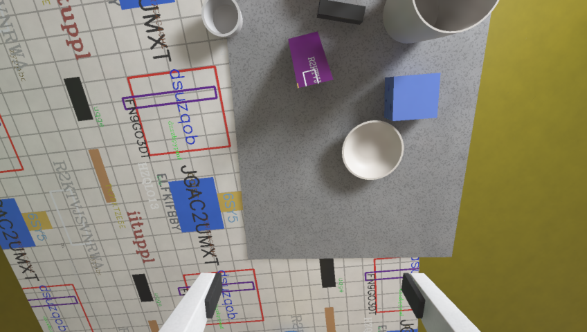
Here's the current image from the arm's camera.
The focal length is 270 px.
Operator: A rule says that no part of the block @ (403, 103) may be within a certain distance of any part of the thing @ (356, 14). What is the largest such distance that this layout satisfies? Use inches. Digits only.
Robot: 3.4
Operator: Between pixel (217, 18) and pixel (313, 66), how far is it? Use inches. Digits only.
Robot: 6.6
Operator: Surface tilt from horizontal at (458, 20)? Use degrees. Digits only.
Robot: 87
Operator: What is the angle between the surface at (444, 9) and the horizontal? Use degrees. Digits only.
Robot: 86
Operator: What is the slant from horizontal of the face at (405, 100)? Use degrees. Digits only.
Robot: 0
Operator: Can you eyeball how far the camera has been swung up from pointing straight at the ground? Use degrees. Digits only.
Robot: 17
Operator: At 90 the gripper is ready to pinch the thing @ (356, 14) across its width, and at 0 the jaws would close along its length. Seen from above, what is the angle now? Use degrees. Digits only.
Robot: 9
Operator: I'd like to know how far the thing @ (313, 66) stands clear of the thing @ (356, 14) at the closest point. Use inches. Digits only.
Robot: 0.7
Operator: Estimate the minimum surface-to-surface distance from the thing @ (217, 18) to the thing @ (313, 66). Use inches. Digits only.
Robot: 2.7
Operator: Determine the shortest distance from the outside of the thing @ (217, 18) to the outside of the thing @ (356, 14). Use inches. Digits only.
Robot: 4.2
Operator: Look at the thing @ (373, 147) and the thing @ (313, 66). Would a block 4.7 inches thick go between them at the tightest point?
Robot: No.
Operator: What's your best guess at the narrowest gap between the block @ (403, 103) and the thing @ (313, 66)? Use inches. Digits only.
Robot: 3.5
